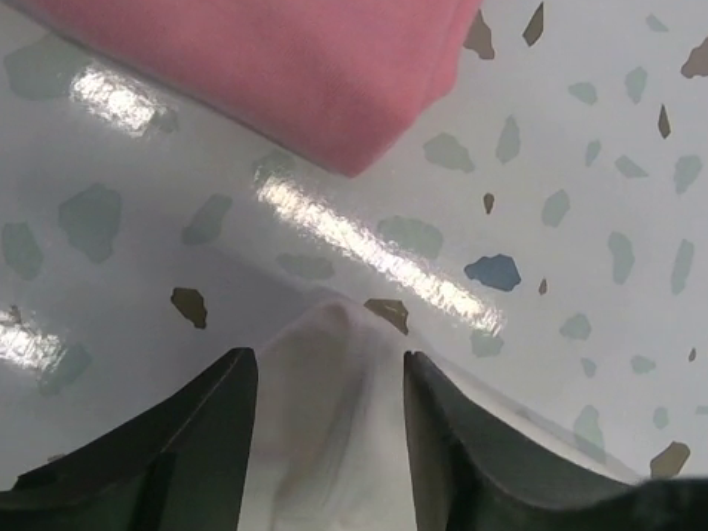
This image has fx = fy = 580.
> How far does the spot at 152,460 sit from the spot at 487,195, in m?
0.126 metres
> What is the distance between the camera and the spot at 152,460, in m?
0.080 metres
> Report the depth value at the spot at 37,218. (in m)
0.140 metres
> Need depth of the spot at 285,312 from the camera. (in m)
0.162 metres
